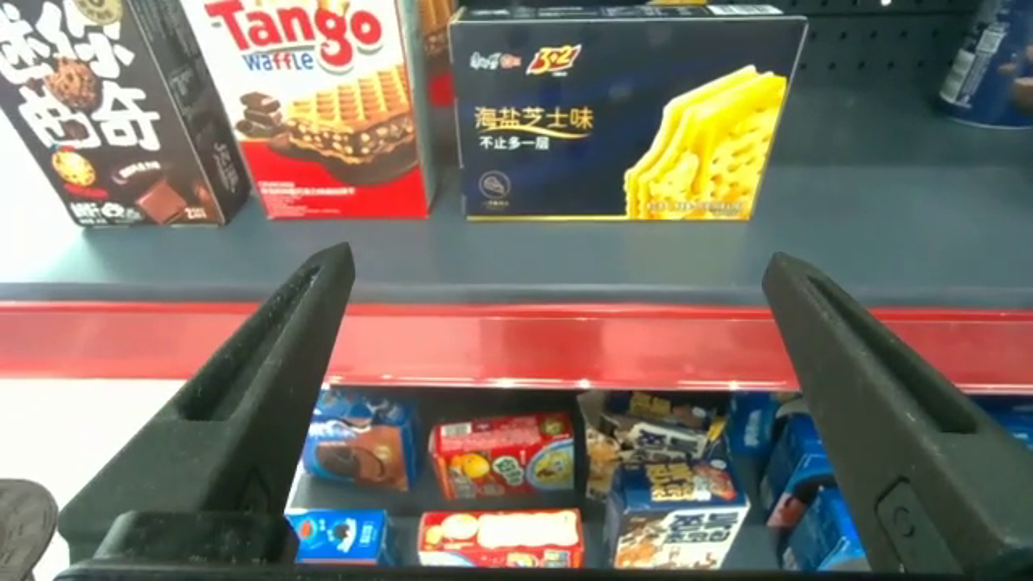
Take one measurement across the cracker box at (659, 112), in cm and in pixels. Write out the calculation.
Real size: about 15.7 cm
Endpoints: (457, 112), (778, 112)
Size in the image = 778 - 457 = 321 px
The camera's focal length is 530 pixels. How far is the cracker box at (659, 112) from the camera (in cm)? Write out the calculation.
Distance = focal length * real size / size in the image = 530 * 15.7 / 321 = 25.9 cm
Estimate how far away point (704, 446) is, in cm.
48.2
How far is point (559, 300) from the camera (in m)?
0.24
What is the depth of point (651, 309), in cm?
23.4
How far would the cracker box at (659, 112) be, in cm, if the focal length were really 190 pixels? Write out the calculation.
Distance = focal length * real size / size in the image = 190 * 15.7 / 321 = 9.3 cm
